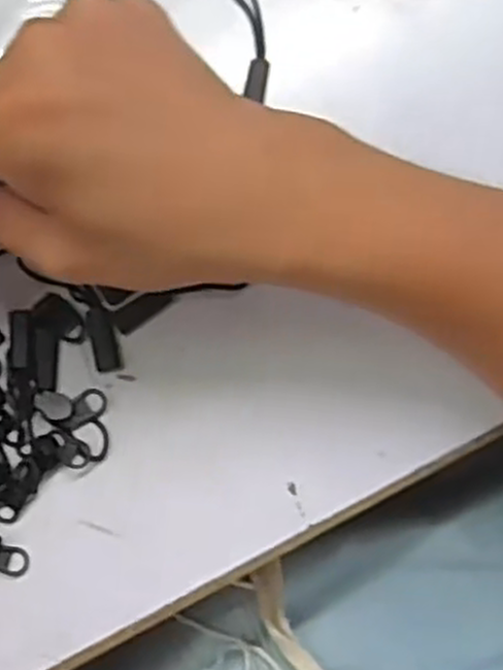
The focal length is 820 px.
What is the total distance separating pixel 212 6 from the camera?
0.330 meters

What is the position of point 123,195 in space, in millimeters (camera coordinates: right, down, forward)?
(-34, -37, 221)

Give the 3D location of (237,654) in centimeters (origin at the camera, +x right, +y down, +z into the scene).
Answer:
(-0.7, 16.1, 40.7)

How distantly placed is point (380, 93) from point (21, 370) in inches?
6.98

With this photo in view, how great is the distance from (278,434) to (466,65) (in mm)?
162

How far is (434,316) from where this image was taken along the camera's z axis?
26.8cm

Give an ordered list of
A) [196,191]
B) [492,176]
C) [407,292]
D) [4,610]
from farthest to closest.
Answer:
1. [492,176]
2. [4,610]
3. [407,292]
4. [196,191]

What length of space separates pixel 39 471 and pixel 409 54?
0.711 feet

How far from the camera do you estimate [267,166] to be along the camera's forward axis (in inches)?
9.15

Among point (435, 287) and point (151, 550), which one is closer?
point (435, 287)

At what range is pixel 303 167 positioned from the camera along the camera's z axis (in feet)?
0.781

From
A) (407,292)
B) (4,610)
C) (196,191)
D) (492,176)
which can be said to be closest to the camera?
(196,191)

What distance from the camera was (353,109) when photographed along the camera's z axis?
33.5 centimetres

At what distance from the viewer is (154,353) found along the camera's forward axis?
1.039 feet

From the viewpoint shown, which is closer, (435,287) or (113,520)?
(435,287)

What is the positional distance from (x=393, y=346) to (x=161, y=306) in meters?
0.090

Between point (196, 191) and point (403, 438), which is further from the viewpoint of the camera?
point (403, 438)

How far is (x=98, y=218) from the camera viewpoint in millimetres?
223

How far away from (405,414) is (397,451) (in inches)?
0.57

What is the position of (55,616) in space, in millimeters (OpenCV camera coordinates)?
(-75, 108, 305)

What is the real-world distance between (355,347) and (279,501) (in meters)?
0.065

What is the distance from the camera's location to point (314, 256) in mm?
242

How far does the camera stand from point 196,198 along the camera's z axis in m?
0.226
